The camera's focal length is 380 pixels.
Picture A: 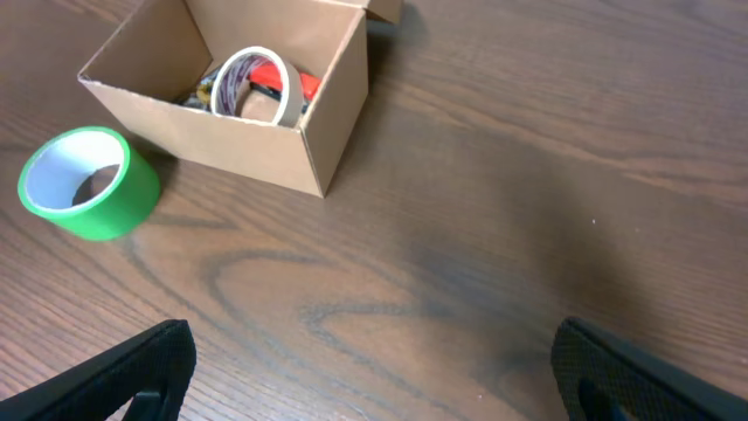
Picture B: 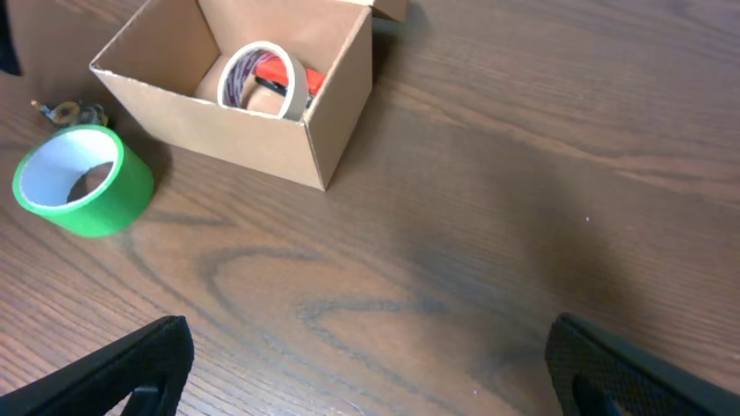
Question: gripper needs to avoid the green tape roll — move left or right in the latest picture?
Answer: right

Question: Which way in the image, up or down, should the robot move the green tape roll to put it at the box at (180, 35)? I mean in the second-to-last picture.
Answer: up

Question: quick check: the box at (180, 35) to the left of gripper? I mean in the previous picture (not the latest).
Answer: yes

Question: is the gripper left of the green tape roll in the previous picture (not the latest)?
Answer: no

